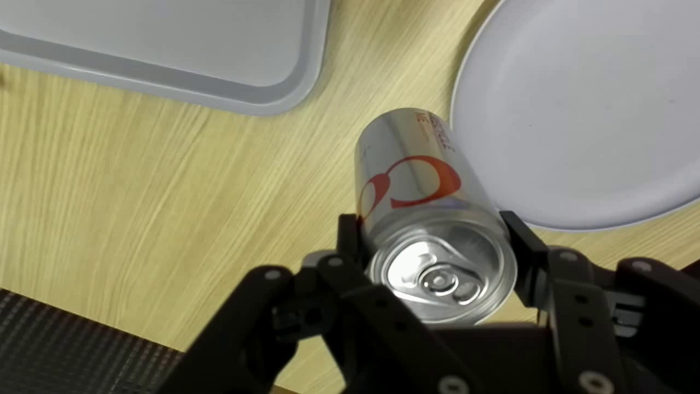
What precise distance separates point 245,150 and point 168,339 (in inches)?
14.89

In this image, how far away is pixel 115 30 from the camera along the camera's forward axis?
1.036 ft

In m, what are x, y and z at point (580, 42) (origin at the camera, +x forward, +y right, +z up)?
(0.297, 0.169, 0.111)

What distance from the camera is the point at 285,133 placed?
0.365m

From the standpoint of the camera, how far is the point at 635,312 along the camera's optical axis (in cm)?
11.5

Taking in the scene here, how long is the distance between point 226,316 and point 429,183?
0.086 meters

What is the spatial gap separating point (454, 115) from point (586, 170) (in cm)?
14.2

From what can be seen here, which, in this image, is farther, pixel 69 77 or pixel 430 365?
pixel 69 77

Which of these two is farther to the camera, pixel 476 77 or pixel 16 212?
pixel 16 212

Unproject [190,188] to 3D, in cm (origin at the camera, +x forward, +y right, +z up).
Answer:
(41.3, -16.9, 0.4)

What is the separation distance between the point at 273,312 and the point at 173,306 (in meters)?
0.505

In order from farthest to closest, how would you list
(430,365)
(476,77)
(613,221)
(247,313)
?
(613,221), (476,77), (247,313), (430,365)

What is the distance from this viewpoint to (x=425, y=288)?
5.64 inches

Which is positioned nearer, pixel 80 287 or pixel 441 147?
pixel 441 147

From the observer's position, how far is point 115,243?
0.473 metres

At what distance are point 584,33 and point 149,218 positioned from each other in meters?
0.448

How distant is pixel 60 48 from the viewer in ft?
1.066

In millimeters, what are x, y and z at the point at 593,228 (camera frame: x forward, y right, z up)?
(397, 239, -36)

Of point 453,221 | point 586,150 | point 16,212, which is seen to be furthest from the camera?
point 16,212

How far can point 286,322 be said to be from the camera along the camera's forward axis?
0.111 m

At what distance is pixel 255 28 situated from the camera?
0.307 meters

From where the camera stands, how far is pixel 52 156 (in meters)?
0.400

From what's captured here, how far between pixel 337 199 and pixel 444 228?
0.911ft
